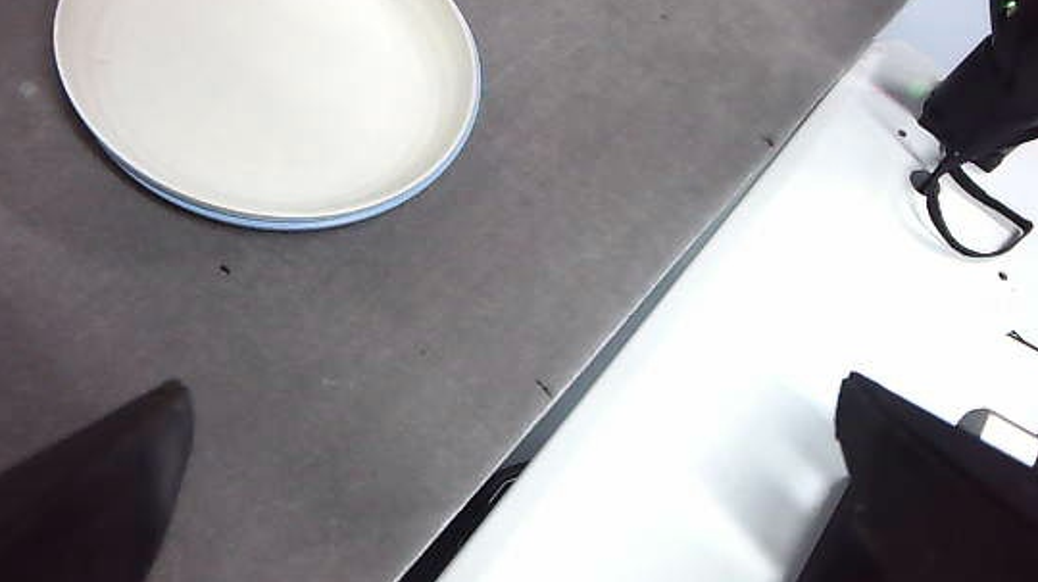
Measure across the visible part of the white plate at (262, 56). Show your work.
Real span ≈ 20.8 cm
Edge pixels: (54, 27), (476, 98)
Span in the image = sqrt((476 - 54)^2 + (98 - 27)^2) = 428 px
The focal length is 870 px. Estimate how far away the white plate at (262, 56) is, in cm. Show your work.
Distance from the camera = focal length * real span / span in the image = 870 * 20.8 / 428 = 42.3 cm
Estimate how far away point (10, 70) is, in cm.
42.9
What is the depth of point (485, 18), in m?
0.520
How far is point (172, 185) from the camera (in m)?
0.398
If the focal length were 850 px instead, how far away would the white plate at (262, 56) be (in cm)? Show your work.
Distance from the camera = focal length * real span / span in the image = 850 * 20.8 / 428 = 41.3 cm
